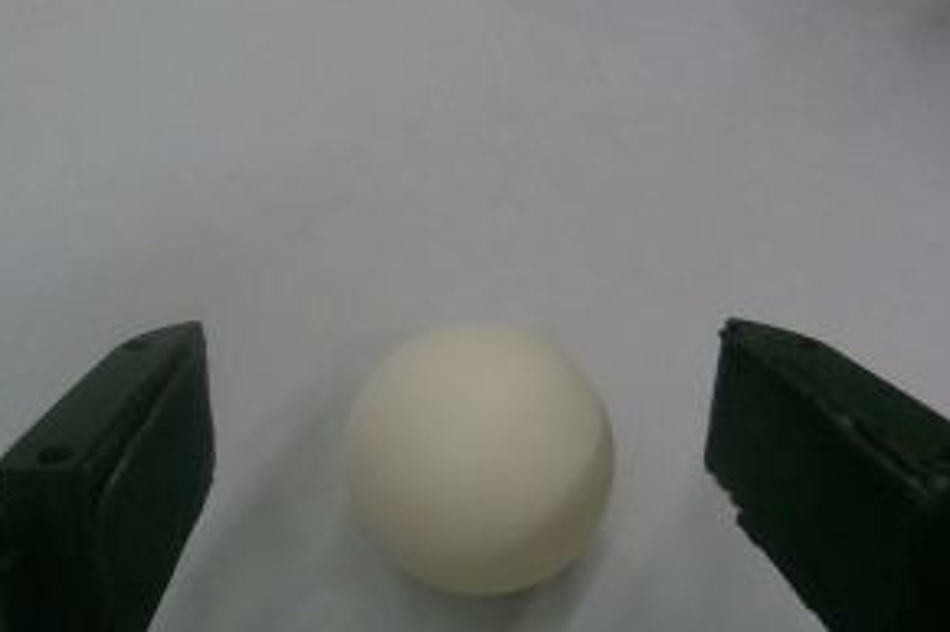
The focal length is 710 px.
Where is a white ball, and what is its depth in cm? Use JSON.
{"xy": [479, 430], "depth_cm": 9.2}
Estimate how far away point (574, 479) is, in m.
0.093
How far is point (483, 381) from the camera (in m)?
0.095
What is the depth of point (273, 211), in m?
0.162
